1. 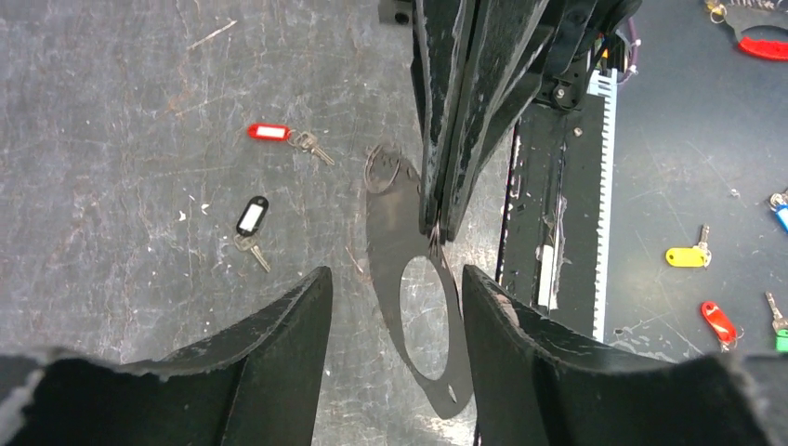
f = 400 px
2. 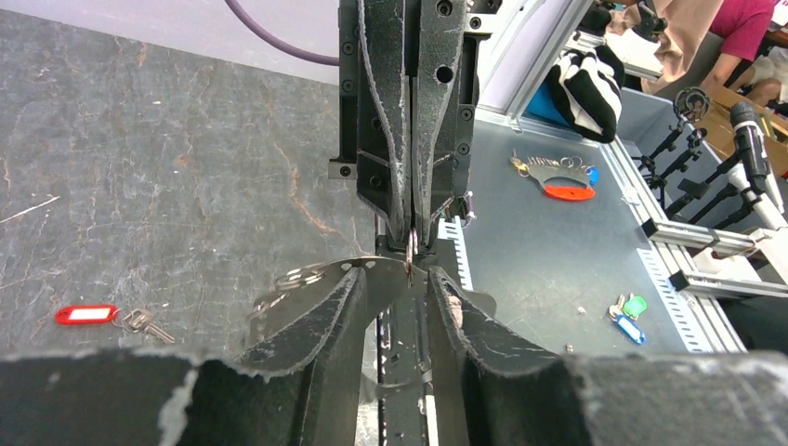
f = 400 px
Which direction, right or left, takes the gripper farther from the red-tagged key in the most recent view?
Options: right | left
right
